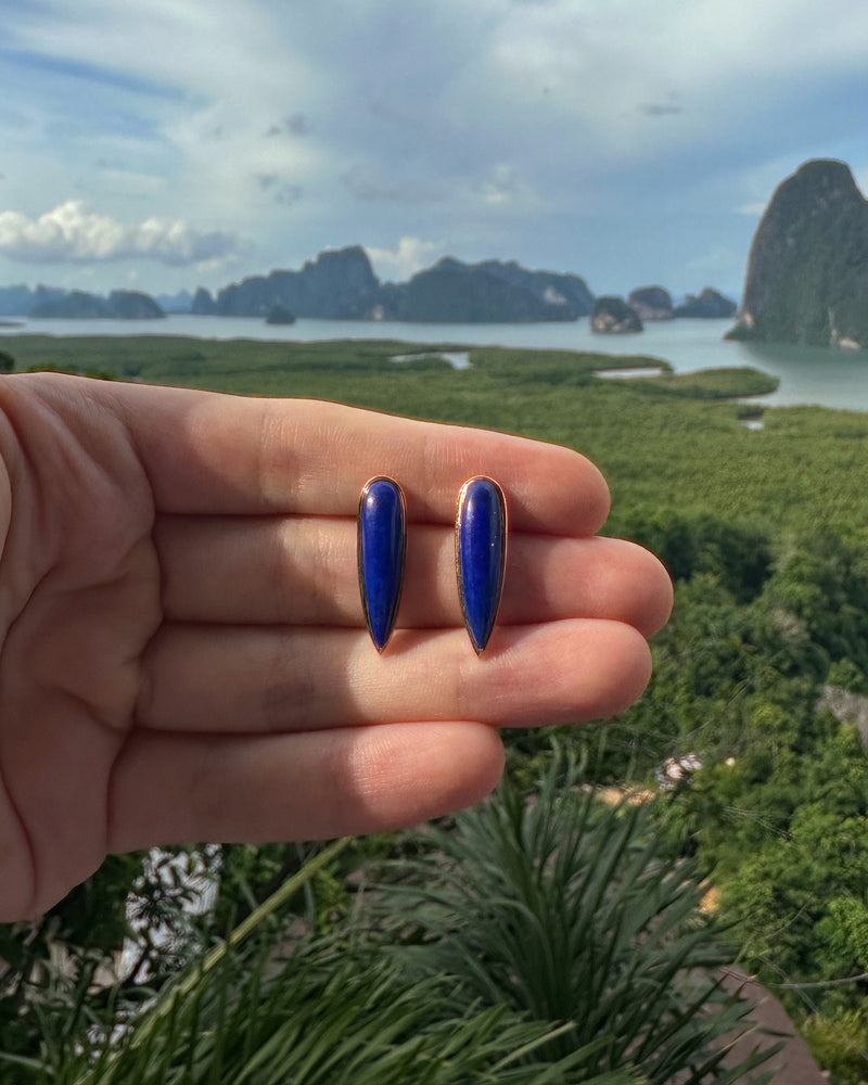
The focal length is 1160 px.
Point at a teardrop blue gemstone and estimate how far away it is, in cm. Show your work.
Location: (382, 556)
Edges: (380, 651), (382, 477)
Span in the image = sqrt((382 - 380)^2 + (651 - 477)^2) = 174 px
True span: about 2.7 cm
Depth = focal length * true span / span in the image = 1160 * 2.7 / 174 = 18.0 cm
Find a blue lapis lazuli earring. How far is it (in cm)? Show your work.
Location: (481, 556)
Edges: (479, 653), (481, 475)
Span in the image = sqrt((481 - 479)^2 + (653 - 475)^2) = 178 px
True span: about 2.6 cm
Depth = focal length * true span / span in the image = 1160 * 2.6 / 178 = 16.9 cm
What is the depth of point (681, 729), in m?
0.264
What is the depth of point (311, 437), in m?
0.184
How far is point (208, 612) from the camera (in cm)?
18.9
